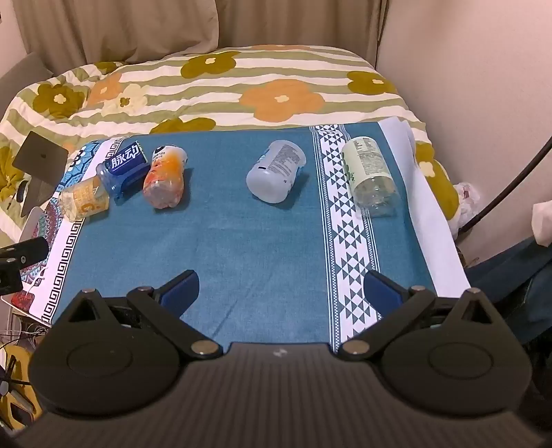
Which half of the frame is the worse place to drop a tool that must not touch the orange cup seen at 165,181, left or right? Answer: left
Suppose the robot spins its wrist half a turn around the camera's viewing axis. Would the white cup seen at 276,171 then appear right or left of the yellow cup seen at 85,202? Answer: left
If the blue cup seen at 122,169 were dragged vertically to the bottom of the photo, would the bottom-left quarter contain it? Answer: yes
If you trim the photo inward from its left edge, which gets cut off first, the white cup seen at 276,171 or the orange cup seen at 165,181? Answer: the orange cup
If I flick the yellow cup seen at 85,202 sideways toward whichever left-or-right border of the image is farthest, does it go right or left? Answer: right
